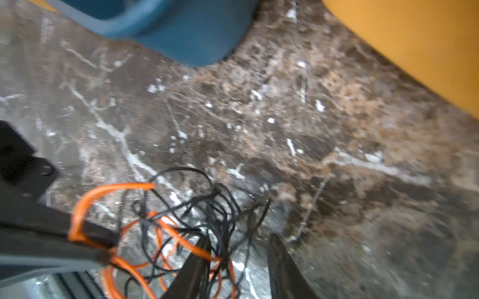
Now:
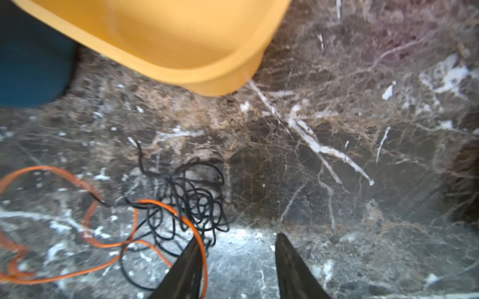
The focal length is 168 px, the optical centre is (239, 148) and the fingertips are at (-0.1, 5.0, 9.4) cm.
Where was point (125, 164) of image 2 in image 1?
[270, 172]
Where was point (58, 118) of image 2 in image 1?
[209, 85]
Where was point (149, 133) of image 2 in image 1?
[321, 145]
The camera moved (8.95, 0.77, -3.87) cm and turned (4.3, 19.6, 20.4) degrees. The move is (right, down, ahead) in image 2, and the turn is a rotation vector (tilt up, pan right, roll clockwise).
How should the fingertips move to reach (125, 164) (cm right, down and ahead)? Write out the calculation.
Match in image 1: (270, 172)
Lens distortion: small
Corrected for the turn = (270, 172) rotated by (-4.3, -19.6, -20.4) degrees = (222, 182)
Shift in x = 222 - 125 = 97 px
Pixels from centre = 222 - 239 = -17 px
Depth = (focal length * move right - pixels from centre * move ahead) / shift = (168 * 8.95 - (-17) * (-3.87)) / 97 = (1503.6 - 65.79) / 97 = 1437.81 / 97 = 14.8 cm
Right of the camera = (x - centre x) * depth / focal length = (125 - 239) * 14.8 / 168 = -10.0 cm
Down from the camera = (y - centre y) * depth / focal length = (164 - 148) * 14.8 / 168 = 1.4 cm
Offset = (right, down, depth) - fingertips = (-10.0, 1.4, 14.8) - (-0.1, 5.0, 9.4) = (-9.9, -3.6, 5.4) cm
Between the fingers? no
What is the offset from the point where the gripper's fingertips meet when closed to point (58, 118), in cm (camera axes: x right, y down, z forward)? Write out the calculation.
Match in image 1: (209, 85)
Lens distortion: small
Corrected for the turn = (209, 85) rotated by (-4.3, -19.6, -20.4) degrees = (124, 118)
Shift in x = 124 - 58 = 66 px
Pixels from centre = 124 - 239 = -115 px
Depth = (focal length * move right - pixels from centre * move ahead) / shift = (168 * 8.95 - (-115) * (-3.87)) / 66 = (1503.6 - 445.05) / 66 = 1058.55 / 66 = 16.0 cm
Right of the camera: about -17.4 cm
Down from the camera: about -2.7 cm
Offset = (right, down, depth) - fingertips = (-17.4, -2.7, 16.0) - (-0.1, 5.0, 9.4) = (-17.3, -7.7, 6.6) cm
Between the fingers? no
